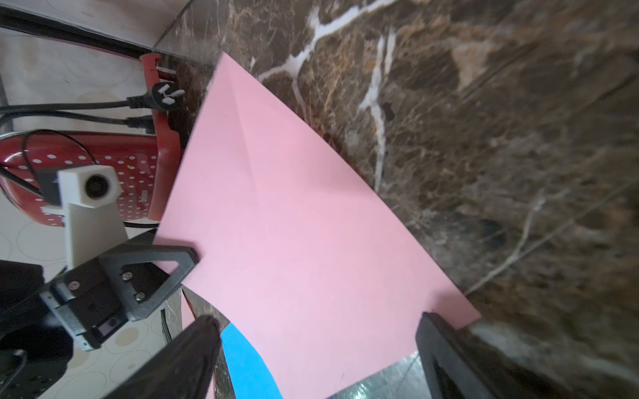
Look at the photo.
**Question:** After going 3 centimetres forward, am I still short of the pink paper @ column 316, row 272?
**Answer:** Yes

